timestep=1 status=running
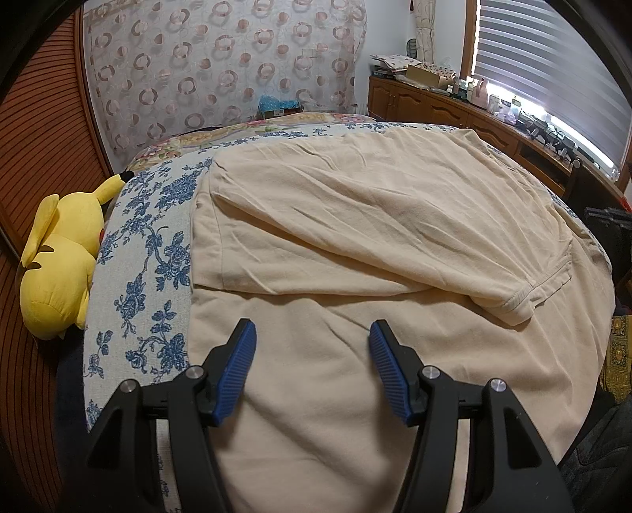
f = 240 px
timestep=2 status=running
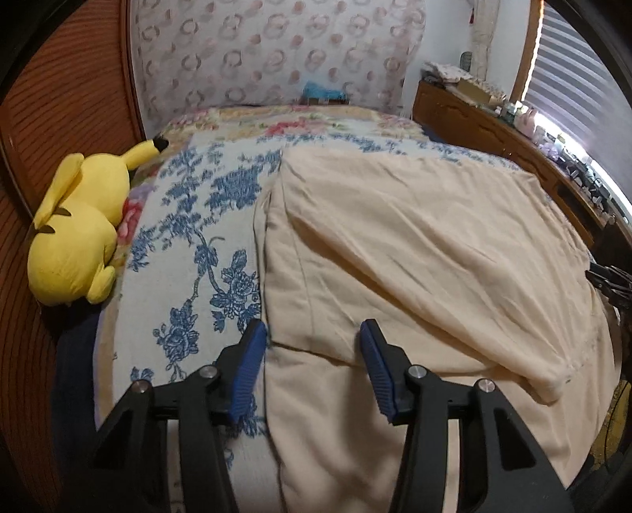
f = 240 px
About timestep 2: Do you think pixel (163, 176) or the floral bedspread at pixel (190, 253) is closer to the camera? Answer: The floral bedspread at pixel (190, 253) is nearer.
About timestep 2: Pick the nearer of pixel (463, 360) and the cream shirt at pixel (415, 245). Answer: Pixel (463, 360), I think.
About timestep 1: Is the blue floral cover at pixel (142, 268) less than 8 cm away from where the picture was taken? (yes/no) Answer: no
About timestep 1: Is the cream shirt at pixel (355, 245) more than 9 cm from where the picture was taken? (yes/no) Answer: yes
